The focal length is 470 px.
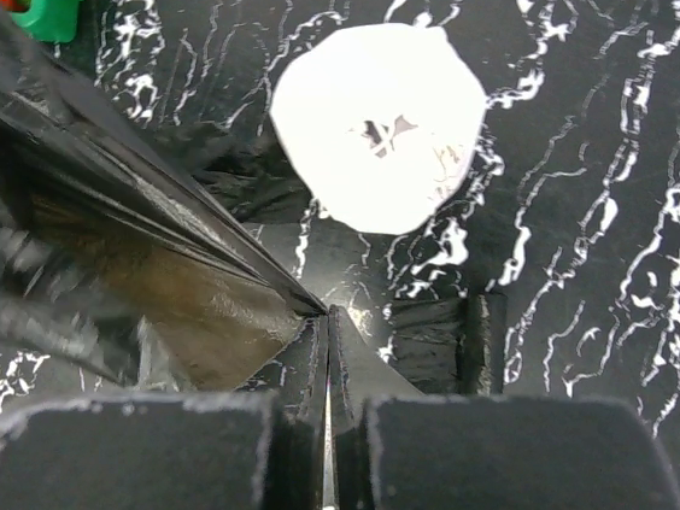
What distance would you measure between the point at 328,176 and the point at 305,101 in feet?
0.171

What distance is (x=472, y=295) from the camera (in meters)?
0.389

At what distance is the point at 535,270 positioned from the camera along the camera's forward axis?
0.400 m

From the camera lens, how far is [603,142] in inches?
15.54

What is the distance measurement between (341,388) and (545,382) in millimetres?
370

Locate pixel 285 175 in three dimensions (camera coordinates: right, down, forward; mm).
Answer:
(-48, -70, 416)

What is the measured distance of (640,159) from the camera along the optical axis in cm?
39.2

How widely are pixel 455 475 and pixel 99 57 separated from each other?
0.507 m

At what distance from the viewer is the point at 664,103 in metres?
0.390

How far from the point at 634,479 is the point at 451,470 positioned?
0.012 m

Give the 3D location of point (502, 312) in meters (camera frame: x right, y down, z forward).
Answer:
(0.129, 0.046, 0.377)

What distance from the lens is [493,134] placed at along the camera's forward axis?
0.403 m

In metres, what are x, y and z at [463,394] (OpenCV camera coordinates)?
(0.103, 0.117, 0.395)

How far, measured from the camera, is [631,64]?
39.2 centimetres

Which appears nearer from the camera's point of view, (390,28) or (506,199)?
(390,28)

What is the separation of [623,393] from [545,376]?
65 millimetres

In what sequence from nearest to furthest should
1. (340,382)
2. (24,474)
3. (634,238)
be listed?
(24,474) → (340,382) → (634,238)

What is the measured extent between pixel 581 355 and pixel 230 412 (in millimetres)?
426

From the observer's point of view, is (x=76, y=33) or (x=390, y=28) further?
(x=76, y=33)

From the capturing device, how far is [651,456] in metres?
0.033

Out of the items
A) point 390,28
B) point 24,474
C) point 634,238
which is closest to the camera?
point 24,474

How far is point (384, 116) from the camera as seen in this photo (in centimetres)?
31.9

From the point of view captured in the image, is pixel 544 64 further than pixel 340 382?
Yes
